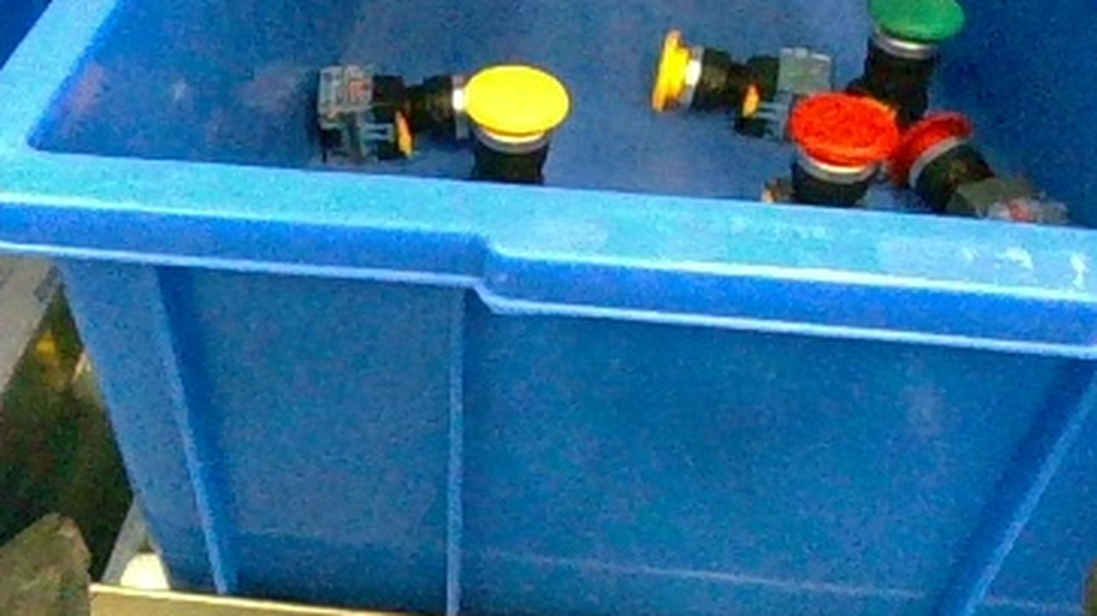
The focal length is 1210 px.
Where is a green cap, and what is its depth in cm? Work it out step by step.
Pixel: (923, 16)
Endpoints: (871, 15), (962, 15)
Apparent size = 962 - 871 = 91 px
True size ≈ 4.0 cm
Depth = focal length × true size / apparent size = 1210 × 4.0 / 91 = 53.2 cm
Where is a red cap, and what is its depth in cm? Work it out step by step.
Pixel: (847, 131)
Endpoints: (790, 129), (896, 129)
Apparent size = 896 - 790 = 106 px
True size ≈ 4.3 cm
Depth = focal length × true size / apparent size = 1210 × 4.3 / 106 = 49.1 cm
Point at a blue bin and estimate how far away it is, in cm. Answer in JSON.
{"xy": [633, 400], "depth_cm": 27.1}
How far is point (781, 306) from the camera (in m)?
0.230
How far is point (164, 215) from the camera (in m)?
0.248
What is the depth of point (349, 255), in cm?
24.0
